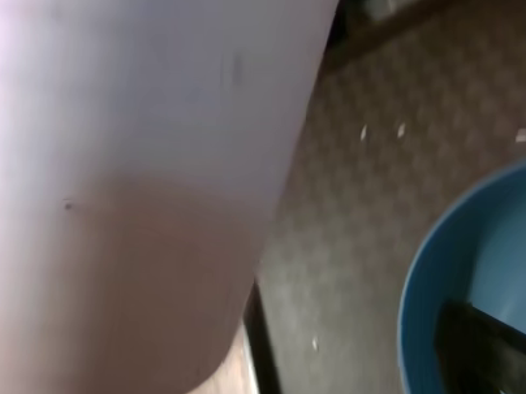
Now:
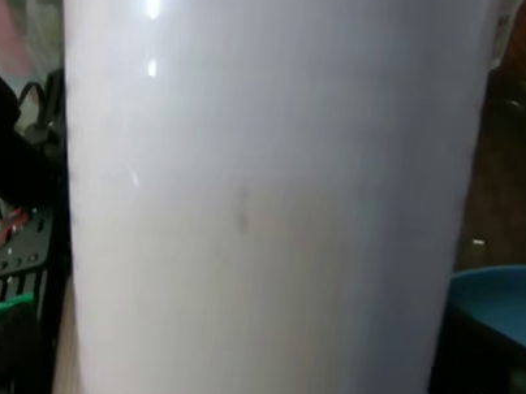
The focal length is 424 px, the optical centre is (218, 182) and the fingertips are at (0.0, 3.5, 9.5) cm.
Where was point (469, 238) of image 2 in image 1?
[511, 134]
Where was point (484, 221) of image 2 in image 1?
[524, 112]
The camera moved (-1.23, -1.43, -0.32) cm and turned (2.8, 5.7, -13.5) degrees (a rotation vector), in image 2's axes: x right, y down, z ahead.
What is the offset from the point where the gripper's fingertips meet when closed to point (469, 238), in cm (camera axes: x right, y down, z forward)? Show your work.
In image 1: (511, 134)
Lens distortion: small
With the camera's turn undone = (511, 134) rotated by (-2.8, -5.7, 13.5) degrees = (453, 218)
Parallax in y = 218 - 238 = -20 px
Pixels from centre = 218 - 182 = 36 px
Depth = (focal length * move down - pixels from centre * move ahead) / parallax = (424 * (-1.43) - 36 * (-0.32)) / (-20) = (-606.32 - (-11.52)) / (-20) = -594.8 / (-20) = 29.7 cm
Right of the camera = (x - centre x) * depth / focal length = (469 - 218) * 29.7 / 424 = 17.6 cm
Down from the camera = (y - centre y) * depth / focal length = (238 - 182) * 29.7 / 424 = 3.9 cm
Offset = (right, down, depth) - fingertips = (17.6, 3.9, 29.7) - (0.0, 3.5, 9.5) = (17.6, 0.4, 20.2) cm
Would closing now pinch that exact spot? no
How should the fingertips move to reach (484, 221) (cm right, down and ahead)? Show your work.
In image 1: (524, 112)
Lens distortion: small
With the camera's turn undone = (524, 112) rotated by (-2.8, -5.7, 13.5) degrees = (468, 200)
Parallax in y = 200 - 221 = -21 px
Pixels from centre = 200 - 182 = 18 px
Depth = (focal length * move down - pixels from centre * move ahead) / parallax = (424 * (-1.43) - 18 * (-0.32)) / (-21) = (-606.32 - (-5.76)) / (-21) = -600.56 / (-21) = 28.6 cm
Right of the camera: about 18.1 cm
Down from the camera: about 2.7 cm
Offset = (right, down, depth) - fingertips = (18.1, 2.7, 28.6) - (0.0, 3.5, 9.5) = (18.1, -0.8, 19.1) cm
Would closing now pinch that exact spot? no
